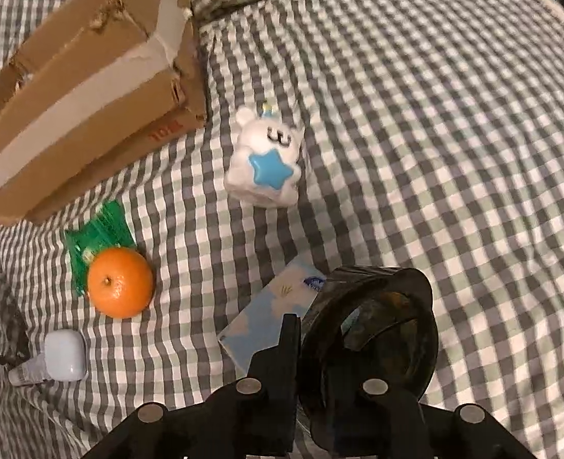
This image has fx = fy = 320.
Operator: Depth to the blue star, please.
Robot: 209 mm
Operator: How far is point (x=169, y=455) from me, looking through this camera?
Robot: 55 mm
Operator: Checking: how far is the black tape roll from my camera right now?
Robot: 111 mm
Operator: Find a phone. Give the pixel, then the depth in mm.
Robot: No phone in this image
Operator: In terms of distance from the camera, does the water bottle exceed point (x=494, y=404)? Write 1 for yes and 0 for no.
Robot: Water bottle not visible
